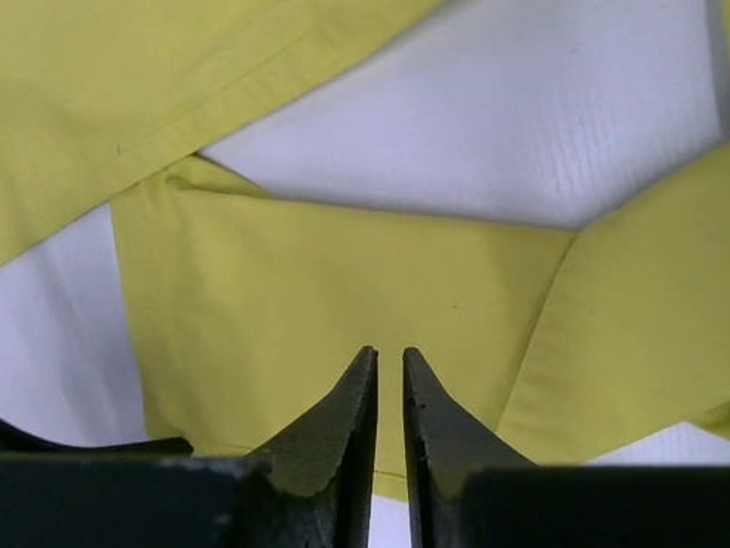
Prompt: Of the spot at pixel <114, 116> and the spot at pixel <569, 444>, is the latter farther from the camera? Reply YES or NO.
Response: NO.

Prompt: What's the distance between the spot at pixel <5, 354> and the spot at pixel <114, 116> (centimeters)?
Response: Approx. 22 centimeters.

Prompt: Distance of the spot at pixel <453, 104> relative to the spot at pixel <247, 467> (centimeters)?
Response: Approx. 22 centimeters.

Prompt: Camera-to-spot at pixel <123, 382> range (centimeters)?
Response: Approx. 37 centimeters.

Prompt: depth of the spot at pixel <247, 467>
In centimeters, please.
Response: Approx. 3 centimeters.

Prompt: Camera distance of the spot at pixel <453, 104> (centimeters)?
Response: Approx. 23 centimeters.

Prompt: Let me check the distance from the spot at pixel <686, 334> to the spot at pixel <569, 444>. In centimeters, please.
Response: Approx. 7 centimeters.

